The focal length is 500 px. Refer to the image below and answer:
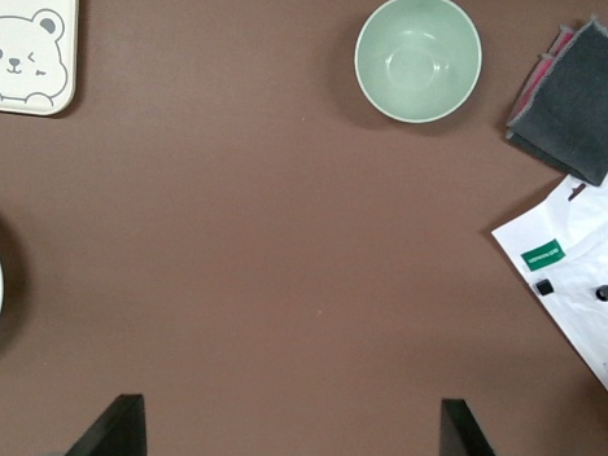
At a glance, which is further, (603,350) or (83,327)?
(83,327)

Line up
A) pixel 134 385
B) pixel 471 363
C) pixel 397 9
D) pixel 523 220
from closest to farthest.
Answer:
pixel 397 9, pixel 523 220, pixel 471 363, pixel 134 385

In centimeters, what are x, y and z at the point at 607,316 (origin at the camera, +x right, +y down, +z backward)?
(33.6, 9.9, -53.6)

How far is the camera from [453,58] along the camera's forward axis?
0.495 metres

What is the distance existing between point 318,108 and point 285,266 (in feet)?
0.580

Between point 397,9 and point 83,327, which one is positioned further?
point 83,327

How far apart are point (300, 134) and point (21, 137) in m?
0.310

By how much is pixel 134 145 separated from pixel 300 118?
0.185m

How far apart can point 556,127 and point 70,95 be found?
0.516m

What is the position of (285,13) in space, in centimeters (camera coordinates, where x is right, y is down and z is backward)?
(-1.9, -22.6, -52.7)

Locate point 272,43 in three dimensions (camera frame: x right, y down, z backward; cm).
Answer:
(-3.2, -19.6, -53.3)

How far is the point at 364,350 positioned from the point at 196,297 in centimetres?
20.1

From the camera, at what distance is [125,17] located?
542 mm

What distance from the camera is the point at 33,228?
0.582 metres

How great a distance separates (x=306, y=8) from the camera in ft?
1.722

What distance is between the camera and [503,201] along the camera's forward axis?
1.753ft

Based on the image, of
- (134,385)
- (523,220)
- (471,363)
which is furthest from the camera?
(134,385)

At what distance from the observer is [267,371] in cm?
58.2

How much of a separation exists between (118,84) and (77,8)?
8.8 centimetres

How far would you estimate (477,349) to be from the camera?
55.9 cm

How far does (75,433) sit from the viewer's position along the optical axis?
612 mm

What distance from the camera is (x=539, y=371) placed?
1.827 feet

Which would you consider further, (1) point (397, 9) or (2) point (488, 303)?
(2) point (488, 303)
